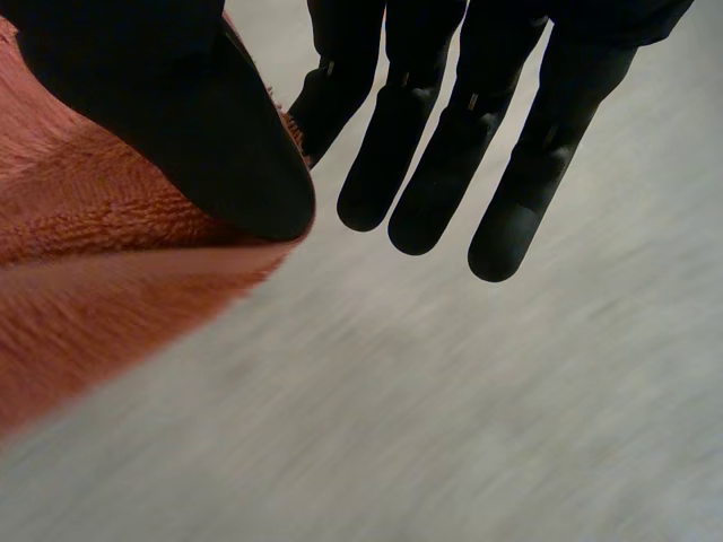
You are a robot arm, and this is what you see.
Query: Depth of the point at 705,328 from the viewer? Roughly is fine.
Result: Maybe 68 cm.
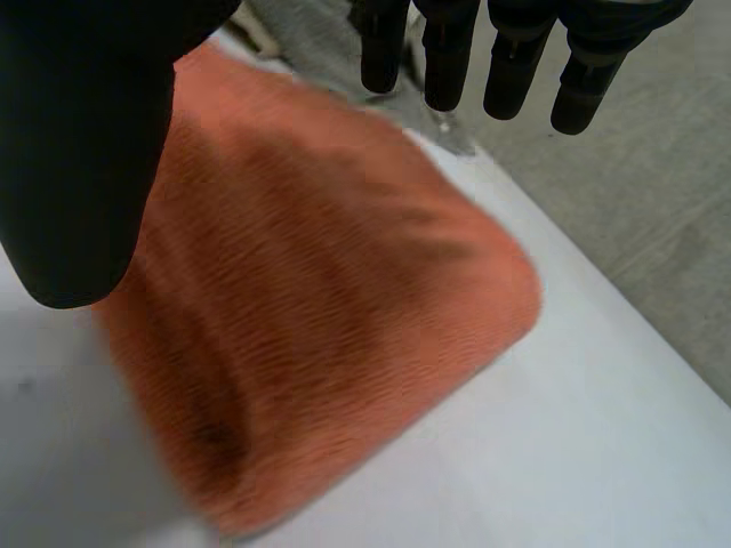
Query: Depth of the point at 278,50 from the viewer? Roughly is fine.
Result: Maybe 40 cm.
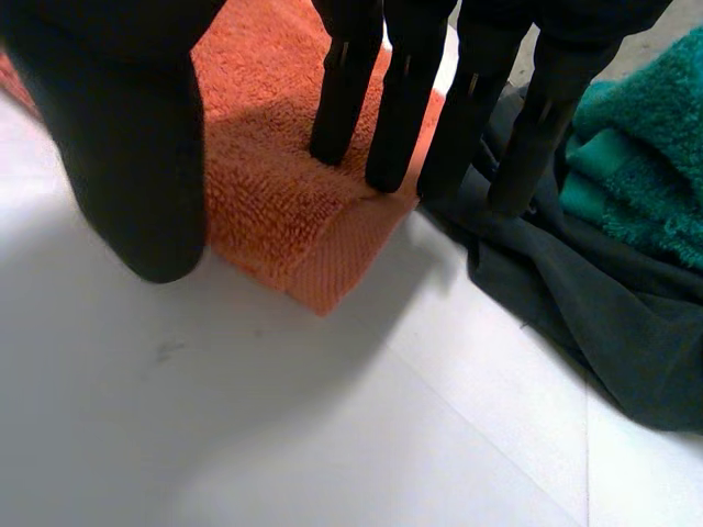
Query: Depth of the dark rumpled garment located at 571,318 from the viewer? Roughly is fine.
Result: Maybe 18 cm.
